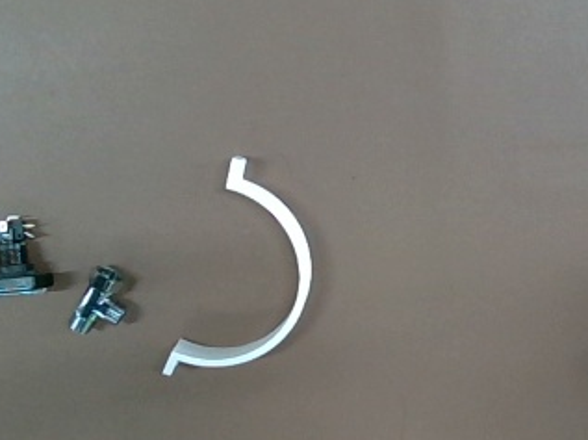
From the camera, how far is the surface at (136, 242)? Answer in a sentence.
I'd estimate 62.7 centimetres.
what is distance of the surface at (303, 136) to the camera
Answer in a sentence.
The surface at (303, 136) sits about 59.4 centimetres away.
Camera distance of the surface at (47, 283)? Tell me briefly.
63.3 centimetres.
Estimate the camera's range to the surface at (173, 13). Tell me briefly.
Roughly 59.0 centimetres.
How far off is the surface at (47, 429) from whoever took this picture? Answer in a sentence.
It's 66.6 centimetres away.
For this image, determine the depth of the surface at (260, 271). Answer in a sentence.
It's 61.7 centimetres away.
What's the depth of the surface at (407, 195) in this frame? Tell me briefly.
Close to 59.0 centimetres.
From the surface at (407, 195), how far is the surface at (47, 283)? Answer in a sentence.
The distance is about 31.0 centimetres.
